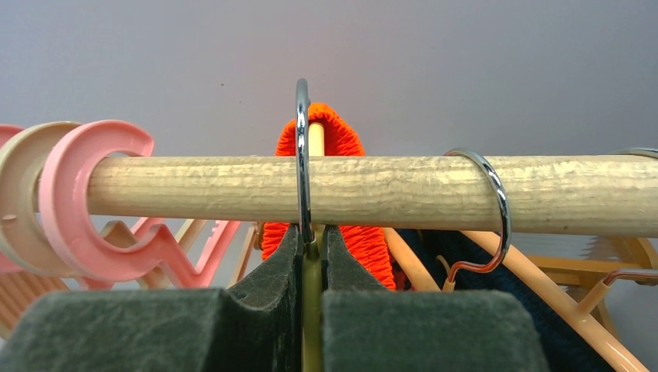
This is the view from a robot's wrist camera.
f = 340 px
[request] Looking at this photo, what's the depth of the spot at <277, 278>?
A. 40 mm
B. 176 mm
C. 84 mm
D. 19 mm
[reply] C.
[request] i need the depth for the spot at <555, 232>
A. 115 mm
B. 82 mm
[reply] A.
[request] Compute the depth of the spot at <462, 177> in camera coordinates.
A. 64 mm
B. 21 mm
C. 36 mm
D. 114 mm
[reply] D.
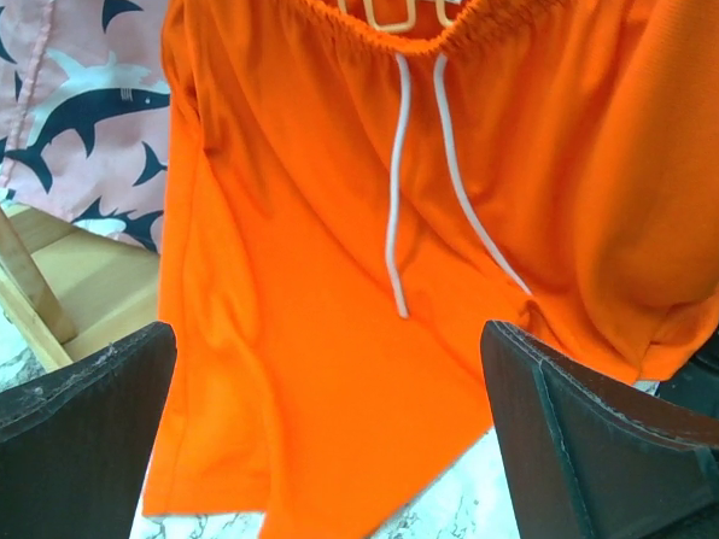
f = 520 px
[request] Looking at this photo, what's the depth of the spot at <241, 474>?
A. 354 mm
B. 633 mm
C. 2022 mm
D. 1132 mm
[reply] A.
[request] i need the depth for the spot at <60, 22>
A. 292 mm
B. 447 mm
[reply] B.
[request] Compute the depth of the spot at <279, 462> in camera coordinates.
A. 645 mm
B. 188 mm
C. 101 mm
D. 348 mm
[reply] D.
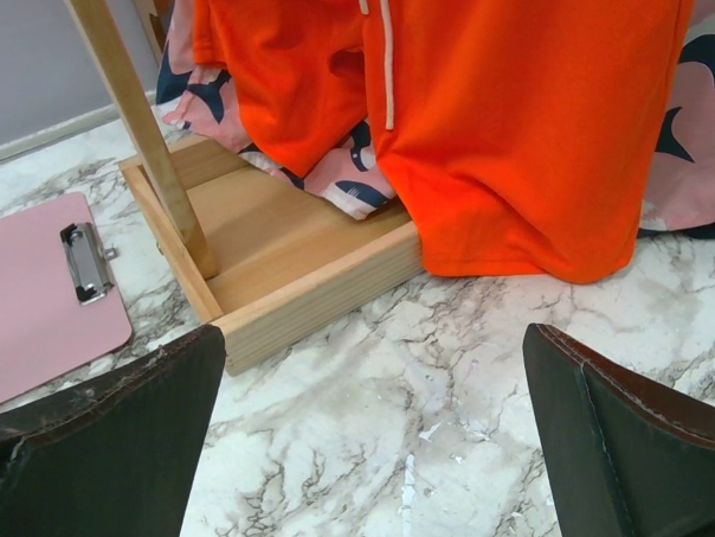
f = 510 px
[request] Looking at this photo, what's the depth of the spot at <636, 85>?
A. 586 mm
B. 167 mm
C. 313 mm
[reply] C.
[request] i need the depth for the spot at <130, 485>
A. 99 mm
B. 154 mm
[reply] A.
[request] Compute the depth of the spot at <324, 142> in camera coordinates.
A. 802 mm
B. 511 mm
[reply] B.
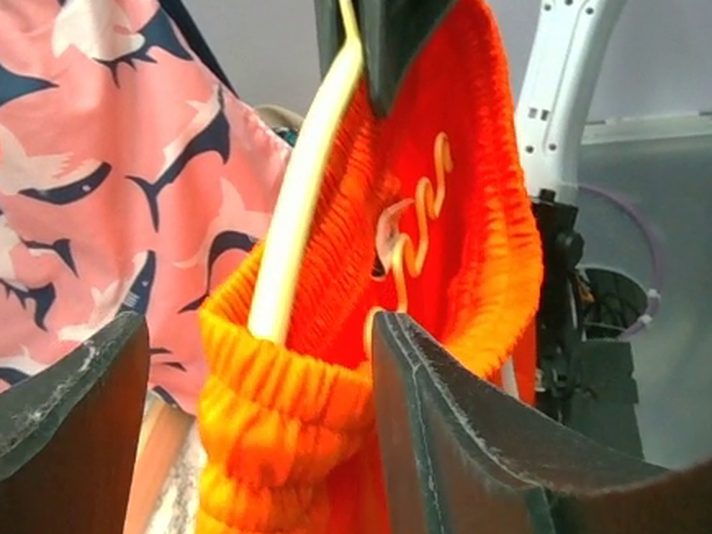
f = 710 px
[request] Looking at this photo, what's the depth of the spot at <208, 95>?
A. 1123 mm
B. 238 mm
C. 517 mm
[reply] C.
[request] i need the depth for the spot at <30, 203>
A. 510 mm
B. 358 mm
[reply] A.
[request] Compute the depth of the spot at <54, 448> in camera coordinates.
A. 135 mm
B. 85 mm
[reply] B.
